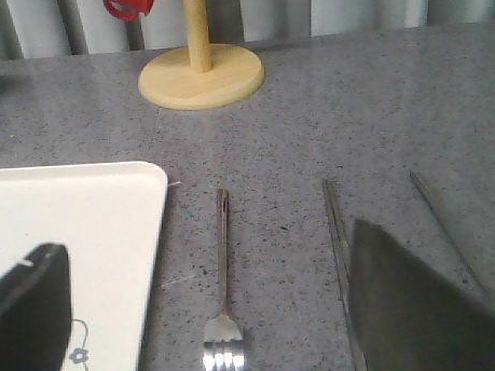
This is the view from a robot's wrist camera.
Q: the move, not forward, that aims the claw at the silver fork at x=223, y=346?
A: 0.9 cm to the right and 16.6 cm down
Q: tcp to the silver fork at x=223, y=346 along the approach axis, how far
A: 16.1 cm
